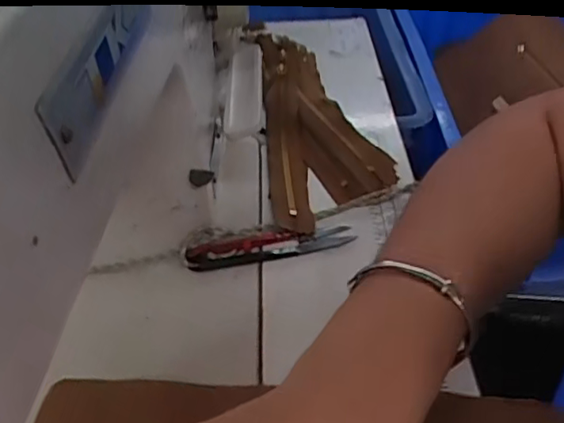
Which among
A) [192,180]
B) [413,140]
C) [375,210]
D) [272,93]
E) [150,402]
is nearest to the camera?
[150,402]

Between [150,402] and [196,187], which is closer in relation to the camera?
[150,402]

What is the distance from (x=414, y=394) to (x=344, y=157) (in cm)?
23.1

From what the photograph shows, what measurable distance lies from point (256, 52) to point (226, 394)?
25.1cm

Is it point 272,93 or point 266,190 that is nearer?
point 266,190

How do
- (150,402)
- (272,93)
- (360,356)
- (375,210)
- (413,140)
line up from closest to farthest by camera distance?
(360,356) < (150,402) < (375,210) < (272,93) < (413,140)

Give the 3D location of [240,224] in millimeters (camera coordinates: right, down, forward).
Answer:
(-31, 10, 439)

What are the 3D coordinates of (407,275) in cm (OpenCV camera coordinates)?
(5.7, 2.9, 27.2)

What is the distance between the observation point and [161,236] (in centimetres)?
35.9

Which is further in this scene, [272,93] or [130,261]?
[272,93]

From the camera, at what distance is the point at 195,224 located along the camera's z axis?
1.206 feet

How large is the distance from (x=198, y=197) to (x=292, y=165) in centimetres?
10.4

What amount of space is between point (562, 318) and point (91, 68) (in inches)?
32.45

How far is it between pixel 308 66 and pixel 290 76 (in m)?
0.051

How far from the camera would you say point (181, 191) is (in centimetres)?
34.8

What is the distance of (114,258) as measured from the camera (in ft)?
1.198

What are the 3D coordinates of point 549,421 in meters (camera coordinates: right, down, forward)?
(0.131, 0.103, 0.293)

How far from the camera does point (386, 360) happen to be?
23.7cm

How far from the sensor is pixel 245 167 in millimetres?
450

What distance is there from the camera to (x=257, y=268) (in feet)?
1.225

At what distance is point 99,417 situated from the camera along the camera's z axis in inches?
11.44

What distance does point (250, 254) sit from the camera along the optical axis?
0.373 metres

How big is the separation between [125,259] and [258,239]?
8.3 centimetres
